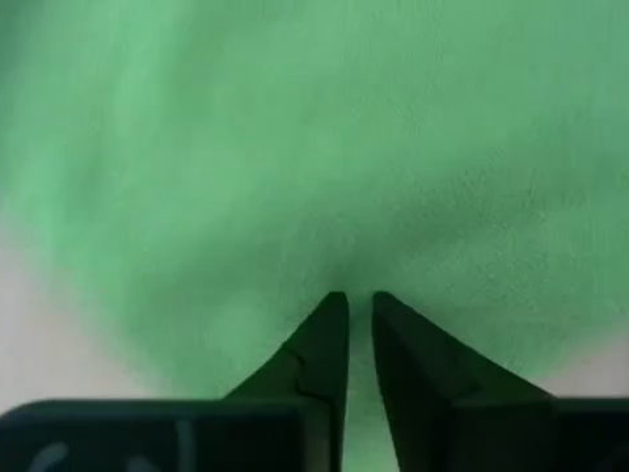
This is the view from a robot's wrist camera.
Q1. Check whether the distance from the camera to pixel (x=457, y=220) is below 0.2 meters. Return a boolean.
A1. True

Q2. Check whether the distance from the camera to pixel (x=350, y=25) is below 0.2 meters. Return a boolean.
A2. True

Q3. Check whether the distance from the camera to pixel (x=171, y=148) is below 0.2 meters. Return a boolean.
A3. True

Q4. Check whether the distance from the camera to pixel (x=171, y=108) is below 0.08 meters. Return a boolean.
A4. False

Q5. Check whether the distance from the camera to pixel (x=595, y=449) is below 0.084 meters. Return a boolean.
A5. True

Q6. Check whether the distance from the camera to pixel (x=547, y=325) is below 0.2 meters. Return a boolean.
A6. True

